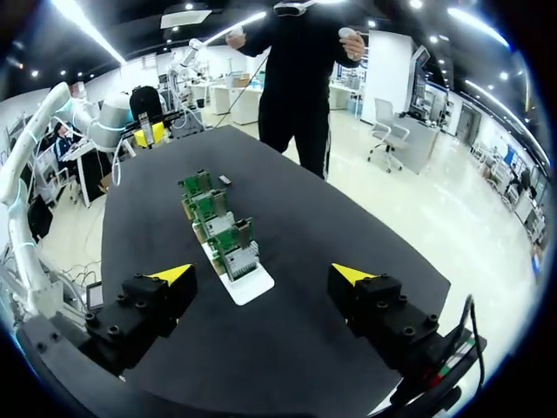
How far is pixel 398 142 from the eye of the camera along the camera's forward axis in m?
1.848

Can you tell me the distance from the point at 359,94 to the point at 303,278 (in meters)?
5.036

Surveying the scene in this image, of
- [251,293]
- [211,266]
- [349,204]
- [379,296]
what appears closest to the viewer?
[379,296]

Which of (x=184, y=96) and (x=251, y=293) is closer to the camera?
(x=251, y=293)

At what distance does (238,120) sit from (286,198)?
319.5 cm

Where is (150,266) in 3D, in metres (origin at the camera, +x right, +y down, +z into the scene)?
(-0.258, 0.137, 0.325)

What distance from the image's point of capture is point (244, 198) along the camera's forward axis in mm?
486

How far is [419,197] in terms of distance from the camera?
1.684 metres

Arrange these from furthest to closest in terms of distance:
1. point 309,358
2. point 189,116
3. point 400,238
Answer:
point 189,116, point 400,238, point 309,358

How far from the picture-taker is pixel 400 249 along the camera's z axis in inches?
13.50

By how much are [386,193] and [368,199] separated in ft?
1.056

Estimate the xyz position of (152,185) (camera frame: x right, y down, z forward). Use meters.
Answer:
(-0.399, -0.063, 0.546)

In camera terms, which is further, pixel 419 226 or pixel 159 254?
pixel 419 226

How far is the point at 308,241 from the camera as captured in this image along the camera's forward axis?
38.0cm

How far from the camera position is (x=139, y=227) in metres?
0.405

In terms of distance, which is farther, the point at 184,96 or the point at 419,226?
the point at 184,96

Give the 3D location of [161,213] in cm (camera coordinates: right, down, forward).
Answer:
(-29.2, 2.9, 44.5)

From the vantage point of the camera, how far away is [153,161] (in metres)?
0.669

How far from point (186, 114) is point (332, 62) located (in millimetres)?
2189

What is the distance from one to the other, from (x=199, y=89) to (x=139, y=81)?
6.739 feet

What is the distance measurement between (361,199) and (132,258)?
1.806 metres

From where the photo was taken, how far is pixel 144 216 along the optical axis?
0.436m

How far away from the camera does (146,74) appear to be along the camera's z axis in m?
3.625
